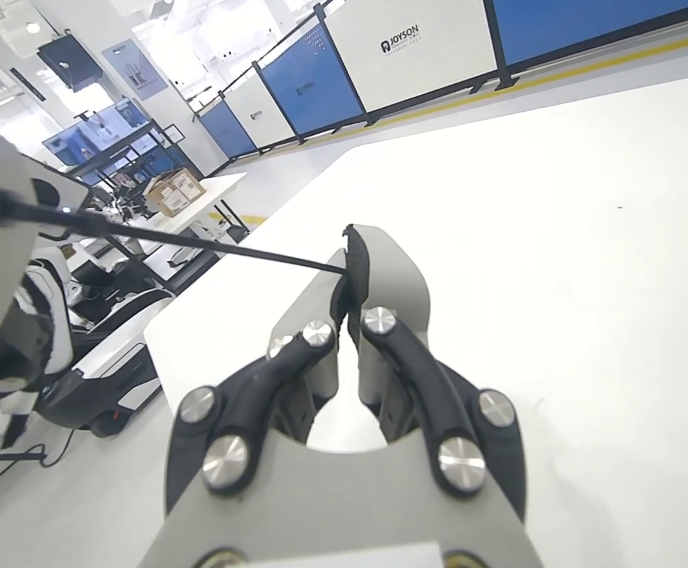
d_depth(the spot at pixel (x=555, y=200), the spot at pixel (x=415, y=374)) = 19.8 cm
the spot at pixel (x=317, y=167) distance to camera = 277.1 cm
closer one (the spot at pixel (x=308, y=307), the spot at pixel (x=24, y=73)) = The spot at pixel (x=308, y=307)
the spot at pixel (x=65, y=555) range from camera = 123.8 cm
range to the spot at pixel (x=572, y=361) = 18.5 cm
